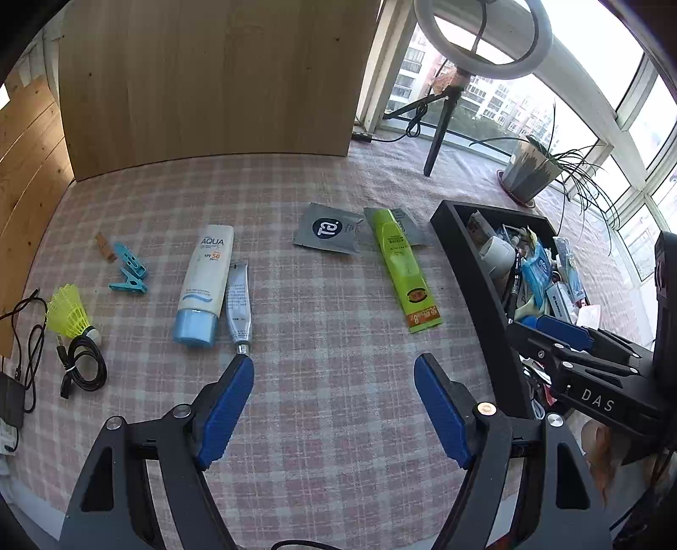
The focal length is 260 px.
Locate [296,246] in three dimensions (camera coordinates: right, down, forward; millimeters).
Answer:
(-44, -47, 301)

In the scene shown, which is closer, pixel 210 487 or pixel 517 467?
pixel 210 487

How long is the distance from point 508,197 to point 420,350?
47.3 cm

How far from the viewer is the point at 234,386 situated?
0.289 feet

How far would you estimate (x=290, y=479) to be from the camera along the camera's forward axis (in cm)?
18.5

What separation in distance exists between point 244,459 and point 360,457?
107 millimetres

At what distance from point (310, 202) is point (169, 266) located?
0.200 m

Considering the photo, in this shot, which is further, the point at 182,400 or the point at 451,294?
the point at 451,294

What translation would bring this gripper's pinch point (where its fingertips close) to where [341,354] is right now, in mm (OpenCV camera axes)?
(7, 33, 120)

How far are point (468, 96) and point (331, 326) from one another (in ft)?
2.060

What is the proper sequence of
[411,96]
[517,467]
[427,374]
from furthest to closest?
1. [411,96]
2. [517,467]
3. [427,374]

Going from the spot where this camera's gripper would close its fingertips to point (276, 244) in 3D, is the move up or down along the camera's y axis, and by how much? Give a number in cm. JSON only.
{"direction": "up", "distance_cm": 8.4}

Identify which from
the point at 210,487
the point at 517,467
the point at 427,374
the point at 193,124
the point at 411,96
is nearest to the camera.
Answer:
the point at 427,374

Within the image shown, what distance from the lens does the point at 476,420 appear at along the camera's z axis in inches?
2.61

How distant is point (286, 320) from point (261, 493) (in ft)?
0.573

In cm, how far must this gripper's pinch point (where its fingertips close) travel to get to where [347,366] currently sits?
12.5

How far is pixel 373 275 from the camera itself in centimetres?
30.2

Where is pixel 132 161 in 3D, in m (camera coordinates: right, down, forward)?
(-0.350, -0.216, 0.309)

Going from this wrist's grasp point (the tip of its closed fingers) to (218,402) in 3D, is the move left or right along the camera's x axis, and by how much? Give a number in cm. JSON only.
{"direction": "left", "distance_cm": 3.9}

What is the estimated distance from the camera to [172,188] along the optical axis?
310 millimetres

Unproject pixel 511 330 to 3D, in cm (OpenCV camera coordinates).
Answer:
(12.5, 3.1, 15.1)

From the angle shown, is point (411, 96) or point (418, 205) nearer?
point (418, 205)

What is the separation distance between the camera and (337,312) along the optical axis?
27.2cm

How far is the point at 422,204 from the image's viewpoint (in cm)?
38.6

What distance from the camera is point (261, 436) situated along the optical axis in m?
0.199

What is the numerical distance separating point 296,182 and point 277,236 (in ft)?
0.342

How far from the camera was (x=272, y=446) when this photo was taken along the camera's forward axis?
0.197 m
